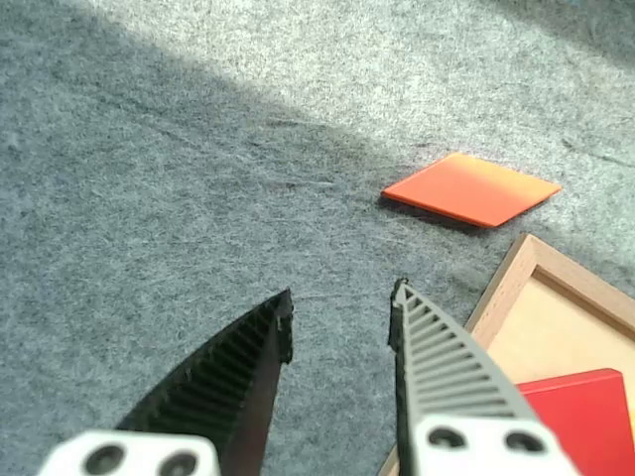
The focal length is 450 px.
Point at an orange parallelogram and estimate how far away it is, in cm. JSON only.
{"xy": [468, 188], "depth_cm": 18.2}
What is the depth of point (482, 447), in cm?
7.0
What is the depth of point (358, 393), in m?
0.184
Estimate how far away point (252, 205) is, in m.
0.184
